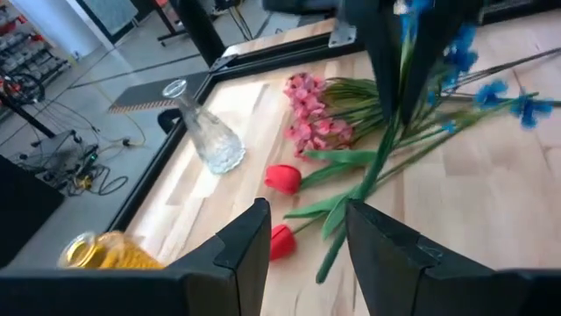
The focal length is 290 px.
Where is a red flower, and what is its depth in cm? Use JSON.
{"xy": [283, 175], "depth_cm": 35.1}
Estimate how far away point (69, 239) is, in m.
1.907
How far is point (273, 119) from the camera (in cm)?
48.9
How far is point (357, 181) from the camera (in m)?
0.344
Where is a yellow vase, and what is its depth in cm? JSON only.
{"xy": [103, 251], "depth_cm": 29.9}
